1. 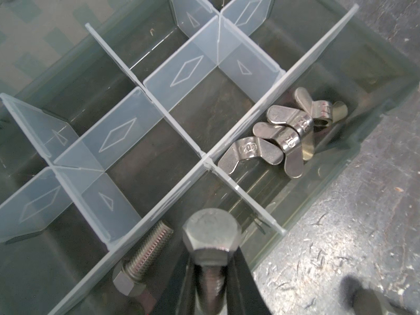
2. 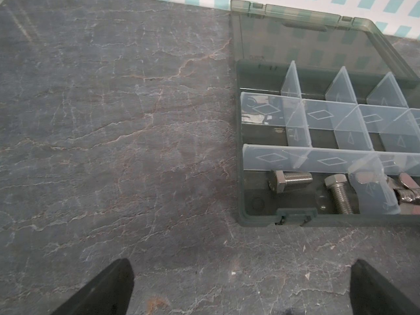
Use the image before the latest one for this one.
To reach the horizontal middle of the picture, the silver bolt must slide right.
